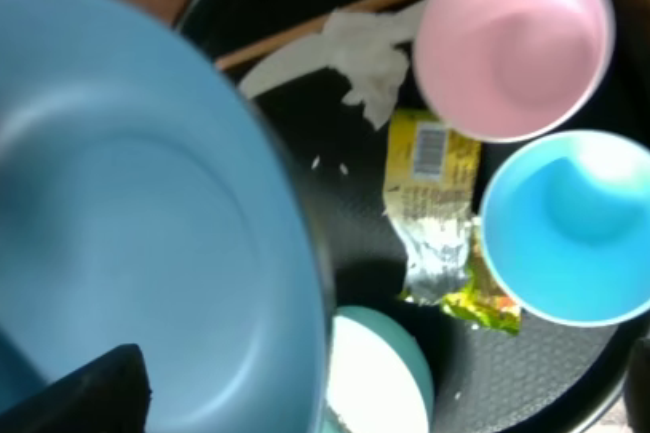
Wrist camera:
Moving the light-blue cup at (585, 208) which way, left or right, would make it more off-centre in the picture?
Answer: right
Would shifting the gripper to the left, as the camera sees it, shrink its sideways misalignment with the light-blue cup?
Answer: no
